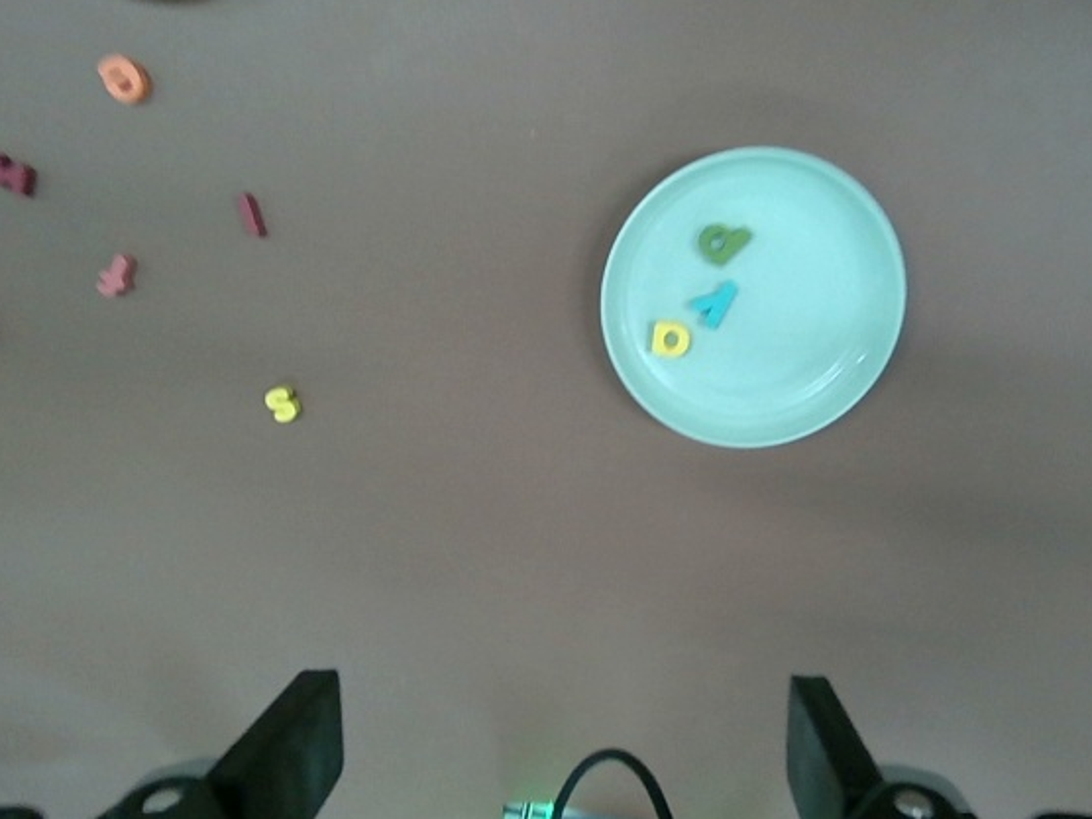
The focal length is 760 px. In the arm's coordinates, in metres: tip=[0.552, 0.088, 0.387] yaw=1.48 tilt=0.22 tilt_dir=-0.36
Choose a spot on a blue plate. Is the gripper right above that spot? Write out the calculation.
Blue plate: at (755, 275)
Going straight down, the gripper lands at: (632, 323)
Offset right in the picture ≈ 0.082 m
Offset up in the picture ≈ 0.032 m
Picture right, in the arm's axes = (cos(yaw), sin(yaw)) = (cos(1.48), sin(1.48)) = (0.091, 0.996)
Picture up, in the arm's axes = (-sin(yaw), cos(yaw)) = (-0.996, 0.091)
Move = offset right · picture right + offset up · picture up = 0.082 · (0.091, 0.996) + 0.032 · (-0.996, 0.091) = (-0.024, 0.085) m
New position = tip + move = (0.552, 0.088) + (-0.024, 0.085) = (0.528, 0.173) m
Length of the move = √((-0.024)² + 0.085²) = 0.088 m
Lined up (within 0.02 m)? 0.088 ≥ 0.02, so no
